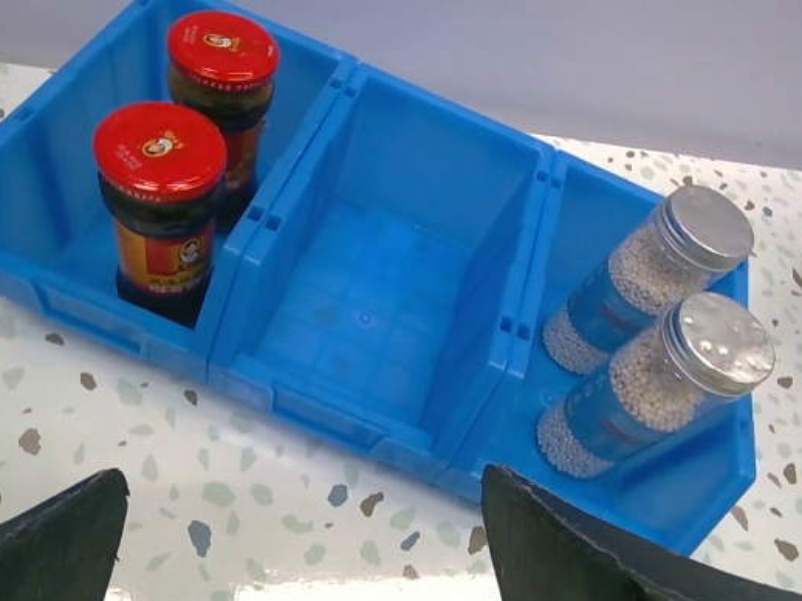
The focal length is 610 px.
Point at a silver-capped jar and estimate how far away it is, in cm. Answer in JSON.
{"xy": [702, 357], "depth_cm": 30.2}
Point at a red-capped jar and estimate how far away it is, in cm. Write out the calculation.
Location: (158, 151)
Opposite edges: (112, 214), (215, 214)
Size in the image = 215 - 112 = 103 px
True size ≈ 5.4 cm
Distance = focal length × true size / size in the image = 610 × 5.4 / 103 = 32.0 cm
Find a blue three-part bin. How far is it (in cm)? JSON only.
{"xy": [406, 248], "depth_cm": 49.5}
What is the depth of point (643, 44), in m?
0.565
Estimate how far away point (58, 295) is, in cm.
35.1
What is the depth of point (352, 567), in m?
0.365
